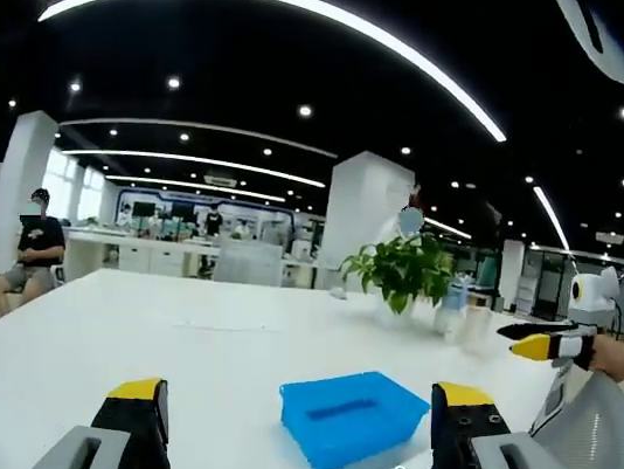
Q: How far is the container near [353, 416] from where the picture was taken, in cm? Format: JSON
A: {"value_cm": 28.2}
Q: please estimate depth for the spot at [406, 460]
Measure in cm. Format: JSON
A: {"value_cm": 18.4}
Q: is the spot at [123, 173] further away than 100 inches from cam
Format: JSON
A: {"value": true}
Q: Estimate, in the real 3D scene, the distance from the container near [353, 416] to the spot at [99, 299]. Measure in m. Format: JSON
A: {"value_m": 0.770}
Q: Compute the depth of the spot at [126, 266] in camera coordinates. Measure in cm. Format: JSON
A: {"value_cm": 200.6}
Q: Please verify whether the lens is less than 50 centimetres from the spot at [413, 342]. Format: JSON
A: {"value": false}
